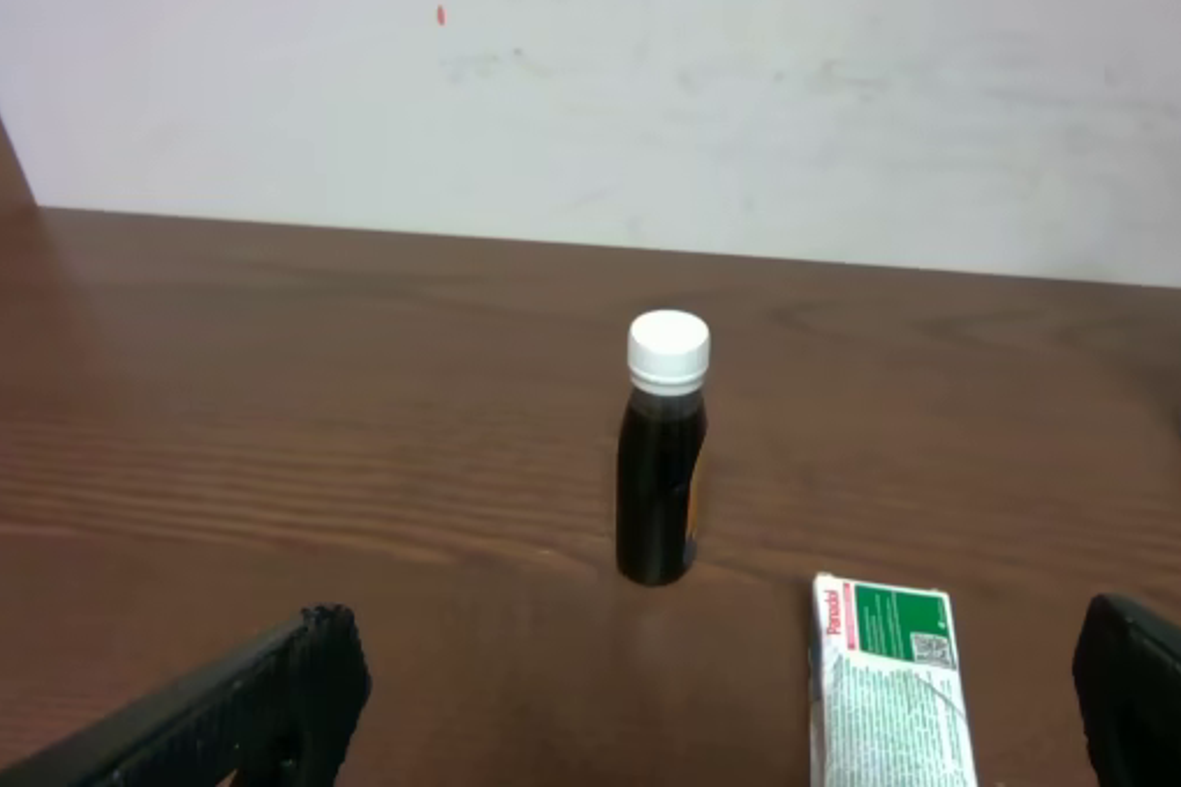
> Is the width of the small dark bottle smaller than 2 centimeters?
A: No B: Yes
A
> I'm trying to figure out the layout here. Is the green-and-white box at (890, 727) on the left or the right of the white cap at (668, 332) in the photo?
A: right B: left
A
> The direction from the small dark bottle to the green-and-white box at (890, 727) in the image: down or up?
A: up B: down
B
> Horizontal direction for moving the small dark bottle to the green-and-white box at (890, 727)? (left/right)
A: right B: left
A
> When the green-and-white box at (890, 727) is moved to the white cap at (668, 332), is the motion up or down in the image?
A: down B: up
B
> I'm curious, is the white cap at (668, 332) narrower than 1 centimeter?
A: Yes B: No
B
